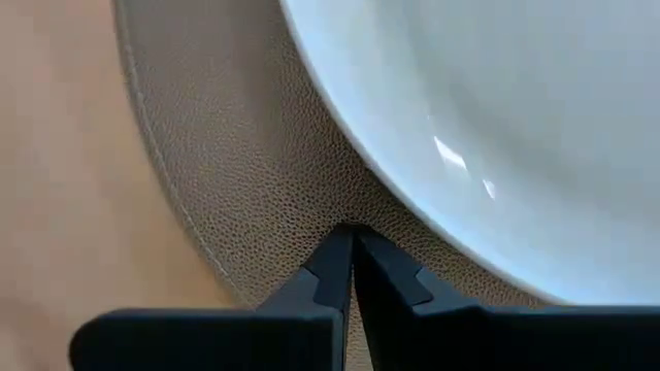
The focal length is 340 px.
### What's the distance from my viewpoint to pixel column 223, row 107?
Estimated at 4.3 inches.

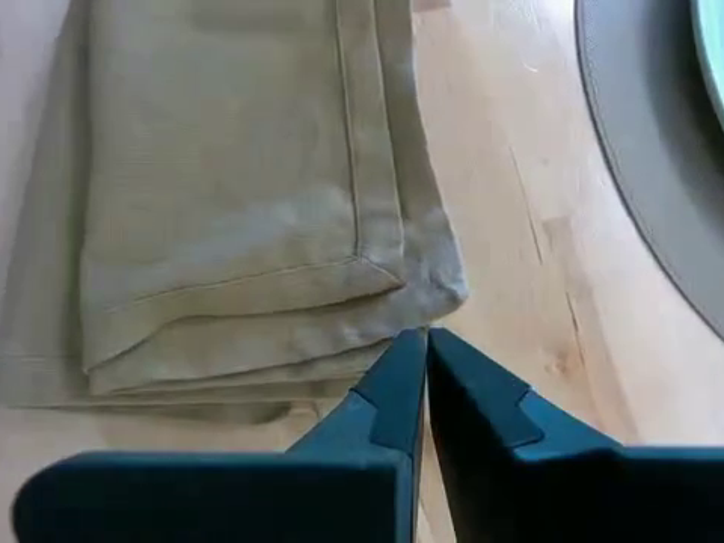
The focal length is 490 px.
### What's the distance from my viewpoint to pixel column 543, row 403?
Estimated at 2.7 inches.

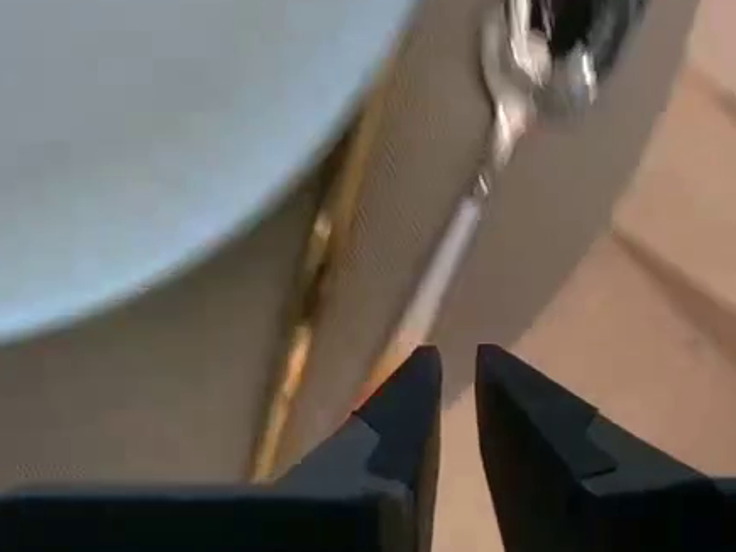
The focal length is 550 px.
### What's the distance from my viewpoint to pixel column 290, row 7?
Estimated at 5.4 inches.

